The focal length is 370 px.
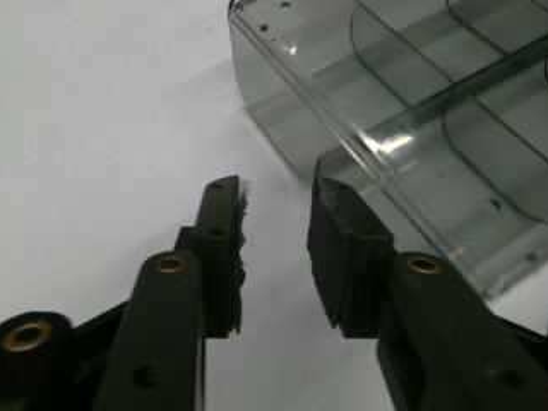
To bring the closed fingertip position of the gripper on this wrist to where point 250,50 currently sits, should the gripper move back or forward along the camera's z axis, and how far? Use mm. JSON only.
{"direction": "forward", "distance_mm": 20}

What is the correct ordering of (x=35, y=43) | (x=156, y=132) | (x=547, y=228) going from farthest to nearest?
(x=35, y=43)
(x=156, y=132)
(x=547, y=228)

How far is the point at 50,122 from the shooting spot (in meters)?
0.168

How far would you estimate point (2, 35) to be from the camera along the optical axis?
19.6 centimetres

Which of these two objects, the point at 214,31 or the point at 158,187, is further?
the point at 214,31

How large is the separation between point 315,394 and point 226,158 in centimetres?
9.6

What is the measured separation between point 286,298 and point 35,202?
11.1 centimetres

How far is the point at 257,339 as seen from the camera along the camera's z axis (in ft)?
0.411

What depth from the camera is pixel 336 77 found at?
177mm

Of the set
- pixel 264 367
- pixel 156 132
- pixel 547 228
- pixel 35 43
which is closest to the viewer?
pixel 264 367

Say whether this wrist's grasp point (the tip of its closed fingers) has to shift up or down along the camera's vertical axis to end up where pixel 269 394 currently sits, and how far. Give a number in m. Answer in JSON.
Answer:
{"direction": "down", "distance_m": 0.058}

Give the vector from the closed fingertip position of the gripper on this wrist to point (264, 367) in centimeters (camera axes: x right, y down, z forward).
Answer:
(-0.6, 5.1, 0.9)

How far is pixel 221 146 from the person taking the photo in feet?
0.530

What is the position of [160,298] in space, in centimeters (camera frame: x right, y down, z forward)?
(-2.0, 1.6, 6.3)

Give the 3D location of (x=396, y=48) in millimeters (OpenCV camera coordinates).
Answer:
(60, -77, 186)

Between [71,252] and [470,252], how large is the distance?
14.9 centimetres

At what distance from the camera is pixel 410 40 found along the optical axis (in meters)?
0.188

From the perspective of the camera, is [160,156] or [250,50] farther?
[160,156]

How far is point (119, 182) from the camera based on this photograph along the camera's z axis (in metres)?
0.154

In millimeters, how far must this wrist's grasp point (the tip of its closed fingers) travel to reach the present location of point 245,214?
37

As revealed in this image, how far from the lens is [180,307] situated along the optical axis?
0.062m

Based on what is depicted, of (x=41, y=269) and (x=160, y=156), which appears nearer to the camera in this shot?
(x=41, y=269)

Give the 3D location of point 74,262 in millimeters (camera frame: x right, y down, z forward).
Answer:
(-77, 22, 137)

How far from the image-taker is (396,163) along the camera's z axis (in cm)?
15.5

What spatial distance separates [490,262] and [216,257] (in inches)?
4.22

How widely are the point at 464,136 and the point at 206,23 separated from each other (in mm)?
141

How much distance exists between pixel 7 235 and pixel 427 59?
0.665 ft
